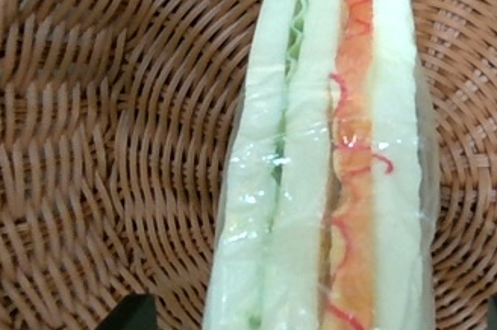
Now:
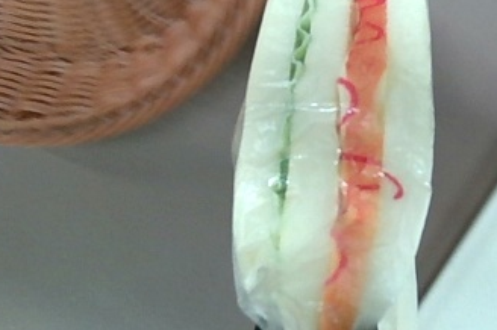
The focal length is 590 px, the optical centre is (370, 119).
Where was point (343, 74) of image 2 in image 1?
moved
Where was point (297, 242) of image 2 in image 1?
moved
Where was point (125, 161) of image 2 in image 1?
out of view
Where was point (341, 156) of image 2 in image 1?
moved
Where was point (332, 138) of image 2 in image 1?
moved
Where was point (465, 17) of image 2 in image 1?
out of view
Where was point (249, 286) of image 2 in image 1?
moved
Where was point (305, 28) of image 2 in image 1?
moved
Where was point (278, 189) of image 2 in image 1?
moved
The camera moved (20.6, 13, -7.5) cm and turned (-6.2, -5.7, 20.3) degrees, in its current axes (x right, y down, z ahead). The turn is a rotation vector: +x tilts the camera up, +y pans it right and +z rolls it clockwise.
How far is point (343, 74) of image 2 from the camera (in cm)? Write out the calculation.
In image 1: it moved, so can't triangulate
Depth by eye ≈ 16.0 cm
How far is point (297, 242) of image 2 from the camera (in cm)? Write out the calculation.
In image 1: it moved, so can't triangulate
Depth by eye ≈ 13.7 cm
